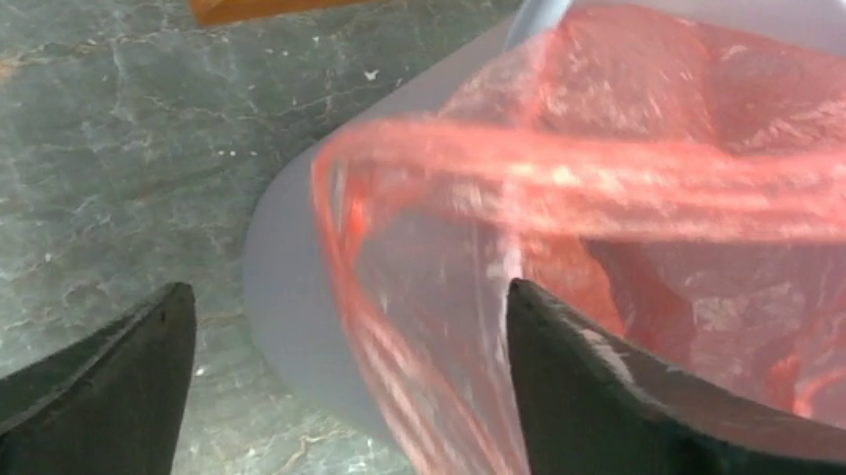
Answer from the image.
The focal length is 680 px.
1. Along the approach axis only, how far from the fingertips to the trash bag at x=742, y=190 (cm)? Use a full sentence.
Along the gripper's pointing direction, the trash bag at x=742, y=190 lies ahead of the fingertips by 4.0cm.
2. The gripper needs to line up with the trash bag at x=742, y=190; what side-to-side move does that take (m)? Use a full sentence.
The left/right gap between the gripper fingers and the trash bag at x=742, y=190 measures 0.107m right.
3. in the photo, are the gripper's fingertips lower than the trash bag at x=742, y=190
Yes.
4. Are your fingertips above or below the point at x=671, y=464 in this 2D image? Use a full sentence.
In the 2D image, the fingertips are above the point at x=671, y=464.
